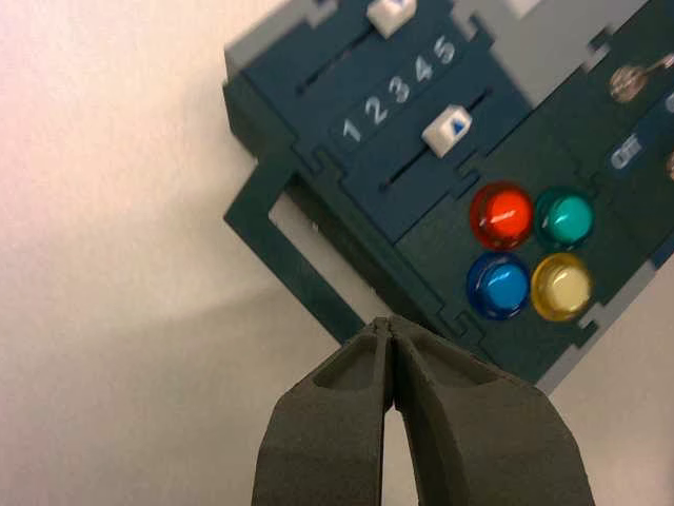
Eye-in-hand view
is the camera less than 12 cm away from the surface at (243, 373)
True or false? false
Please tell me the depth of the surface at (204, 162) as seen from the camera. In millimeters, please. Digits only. 276
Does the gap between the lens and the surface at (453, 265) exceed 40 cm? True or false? false
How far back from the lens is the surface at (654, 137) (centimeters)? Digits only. 23.1
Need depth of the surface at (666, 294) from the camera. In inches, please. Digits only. 13.2
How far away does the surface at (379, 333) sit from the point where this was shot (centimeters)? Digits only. 12.0
